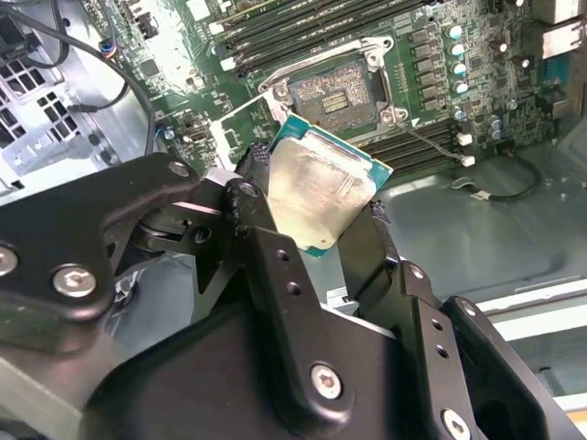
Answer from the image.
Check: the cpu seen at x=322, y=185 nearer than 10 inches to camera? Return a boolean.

True

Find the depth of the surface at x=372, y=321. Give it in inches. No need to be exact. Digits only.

4

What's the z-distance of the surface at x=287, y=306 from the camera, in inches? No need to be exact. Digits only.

3

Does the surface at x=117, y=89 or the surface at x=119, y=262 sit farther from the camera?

surface at x=117, y=89

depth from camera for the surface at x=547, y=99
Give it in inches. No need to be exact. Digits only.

11

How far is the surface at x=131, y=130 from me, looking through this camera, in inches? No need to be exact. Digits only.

13

